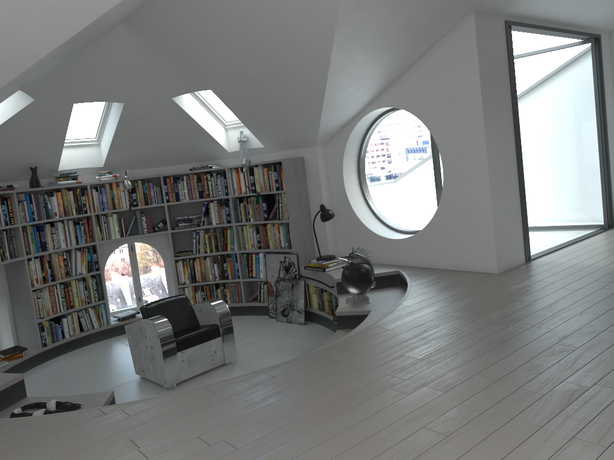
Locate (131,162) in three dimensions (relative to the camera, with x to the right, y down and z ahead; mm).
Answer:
(-2401, -711, 7252)

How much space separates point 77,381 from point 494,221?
177 inches

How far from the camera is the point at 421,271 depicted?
219 inches

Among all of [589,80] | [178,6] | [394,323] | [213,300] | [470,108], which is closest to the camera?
[394,323]

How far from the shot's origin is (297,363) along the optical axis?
3.33 m

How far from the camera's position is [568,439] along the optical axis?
7.01ft

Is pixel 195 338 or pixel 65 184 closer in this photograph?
pixel 195 338

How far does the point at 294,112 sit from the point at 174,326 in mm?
2638

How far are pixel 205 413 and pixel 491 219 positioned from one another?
334 cm

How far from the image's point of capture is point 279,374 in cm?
319

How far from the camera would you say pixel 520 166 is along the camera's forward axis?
5.30m

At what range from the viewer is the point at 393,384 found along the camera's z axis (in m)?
2.86

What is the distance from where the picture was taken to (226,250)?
7.31 metres

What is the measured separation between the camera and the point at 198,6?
4.59m

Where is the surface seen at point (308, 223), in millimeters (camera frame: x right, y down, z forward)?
(19, 117, 6847)

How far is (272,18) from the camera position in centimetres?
442

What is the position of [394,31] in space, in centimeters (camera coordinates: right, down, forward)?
(77, -161, 467)

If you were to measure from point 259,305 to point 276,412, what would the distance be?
14.9ft

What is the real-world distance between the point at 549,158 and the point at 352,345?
26229mm

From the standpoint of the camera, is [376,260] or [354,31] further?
[376,260]

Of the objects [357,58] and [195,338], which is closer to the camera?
[357,58]

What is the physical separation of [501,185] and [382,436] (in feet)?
11.2

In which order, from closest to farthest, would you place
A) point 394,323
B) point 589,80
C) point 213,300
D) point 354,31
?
point 394,323
point 354,31
point 213,300
point 589,80
